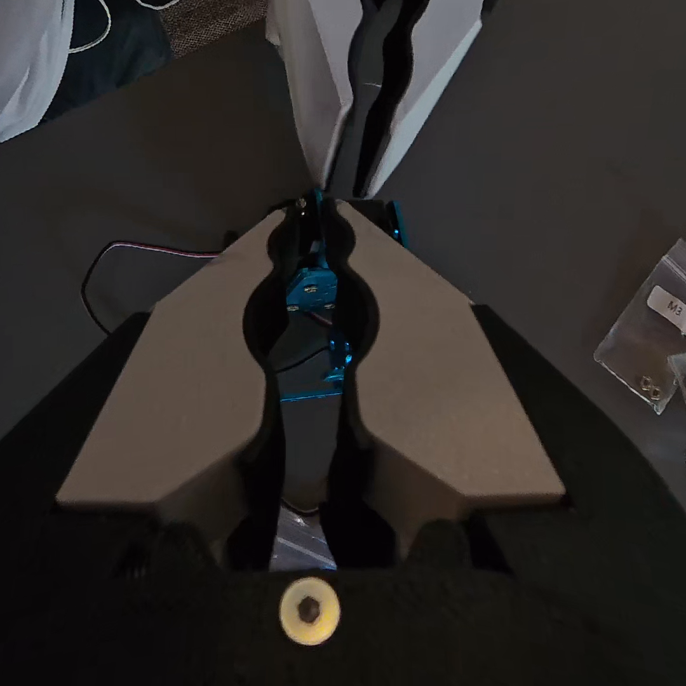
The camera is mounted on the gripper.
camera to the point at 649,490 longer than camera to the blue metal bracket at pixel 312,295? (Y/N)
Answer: N
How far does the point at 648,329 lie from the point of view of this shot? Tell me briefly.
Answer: Somewhere near 22.8 cm.
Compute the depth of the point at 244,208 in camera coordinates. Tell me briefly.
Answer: 19.5 cm or so.
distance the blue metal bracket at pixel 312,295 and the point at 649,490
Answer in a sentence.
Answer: It comes to 12.0 cm.
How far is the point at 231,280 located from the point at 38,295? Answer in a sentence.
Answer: The distance is about 12.6 cm.
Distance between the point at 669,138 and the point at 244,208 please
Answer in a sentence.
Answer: That's roughly 18.9 cm.
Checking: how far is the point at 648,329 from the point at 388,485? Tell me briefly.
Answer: Approximately 19.9 cm.
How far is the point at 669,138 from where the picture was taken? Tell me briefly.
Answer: 22.1 cm, roughly.
